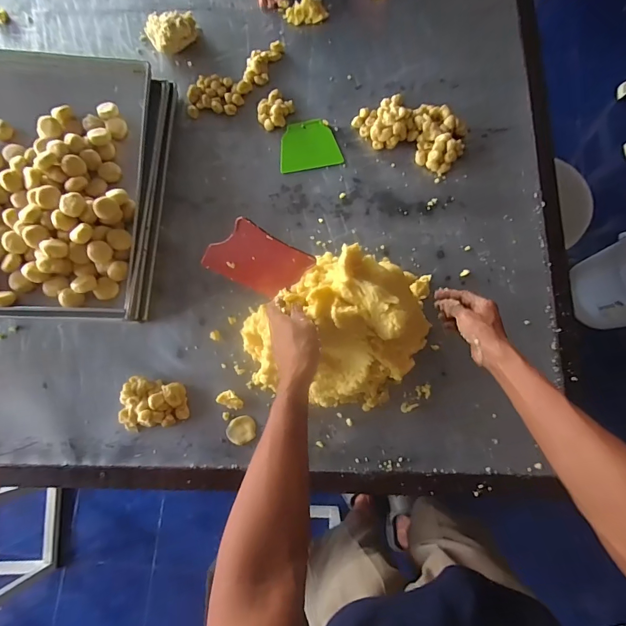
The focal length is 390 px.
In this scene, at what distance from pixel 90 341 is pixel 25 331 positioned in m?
0.13

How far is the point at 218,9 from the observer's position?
0.85 m

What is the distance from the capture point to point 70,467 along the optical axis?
66.8cm

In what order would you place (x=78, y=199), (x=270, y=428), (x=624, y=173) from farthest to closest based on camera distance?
(x=624, y=173) → (x=78, y=199) → (x=270, y=428)

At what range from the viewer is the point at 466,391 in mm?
691

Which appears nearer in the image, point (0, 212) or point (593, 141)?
point (0, 212)

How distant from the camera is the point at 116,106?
29.54 inches

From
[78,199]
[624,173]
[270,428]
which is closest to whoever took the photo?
[270,428]

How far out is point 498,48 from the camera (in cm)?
82.5

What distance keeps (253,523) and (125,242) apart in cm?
54.8

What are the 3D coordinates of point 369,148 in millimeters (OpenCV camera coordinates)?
(116, -338, 794)

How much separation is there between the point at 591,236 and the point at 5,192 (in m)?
2.24

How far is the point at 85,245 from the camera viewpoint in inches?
26.06

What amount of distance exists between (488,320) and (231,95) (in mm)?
680

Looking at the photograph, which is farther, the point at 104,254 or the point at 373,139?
the point at 373,139

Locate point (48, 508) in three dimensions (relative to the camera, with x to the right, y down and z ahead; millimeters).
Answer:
(-879, 649, 1281)

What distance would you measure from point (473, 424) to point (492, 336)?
0.24m

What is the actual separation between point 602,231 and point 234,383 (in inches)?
76.81

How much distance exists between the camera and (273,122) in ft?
2.60

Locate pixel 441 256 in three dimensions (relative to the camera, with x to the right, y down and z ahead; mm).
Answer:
(248, -110, 747)

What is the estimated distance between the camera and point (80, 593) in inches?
50.41

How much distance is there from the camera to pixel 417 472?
0.67 m
